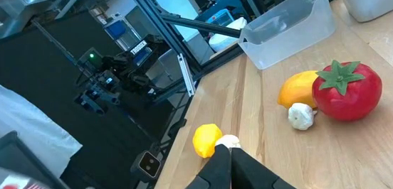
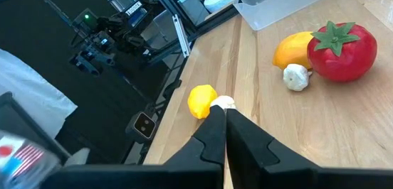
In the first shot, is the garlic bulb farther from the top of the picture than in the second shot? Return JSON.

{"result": "yes"}

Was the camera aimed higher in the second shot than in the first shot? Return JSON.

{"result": "no"}

